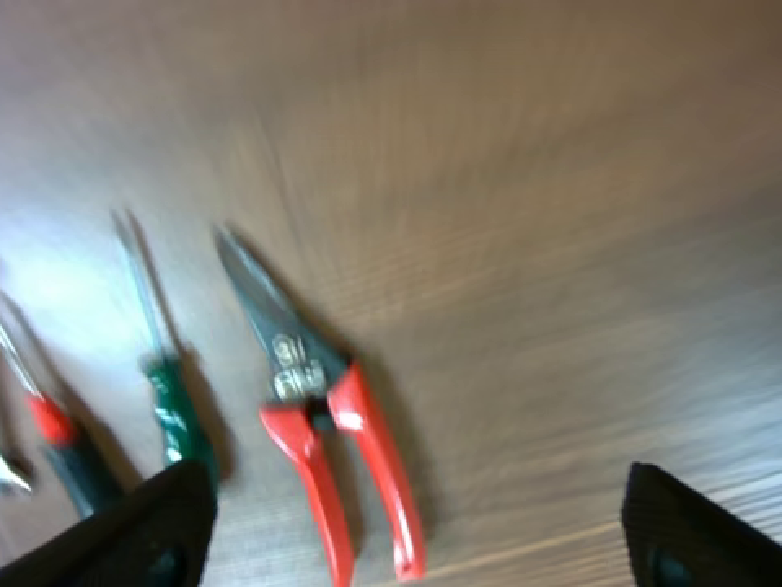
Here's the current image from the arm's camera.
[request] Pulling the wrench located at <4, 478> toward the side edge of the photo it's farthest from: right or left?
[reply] right
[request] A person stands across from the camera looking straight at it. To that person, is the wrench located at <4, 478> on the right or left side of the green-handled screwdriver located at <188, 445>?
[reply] right
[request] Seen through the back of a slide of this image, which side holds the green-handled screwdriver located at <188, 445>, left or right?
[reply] right
